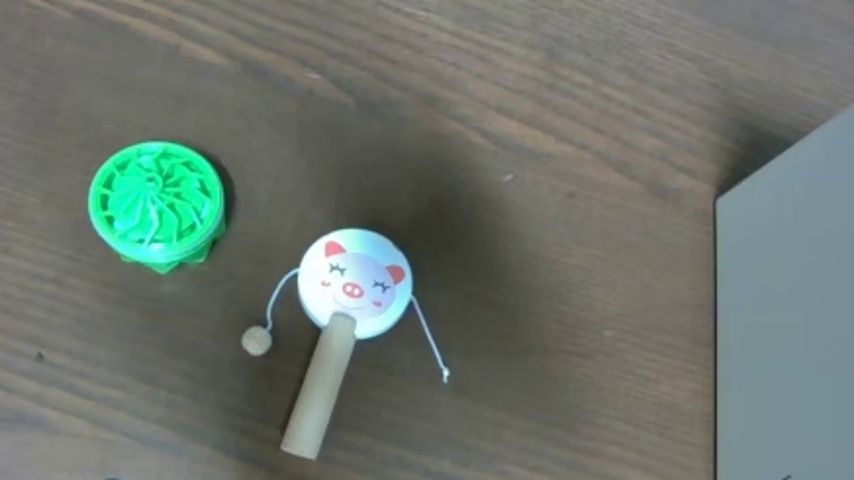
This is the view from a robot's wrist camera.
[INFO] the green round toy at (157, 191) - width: 5.2 cm
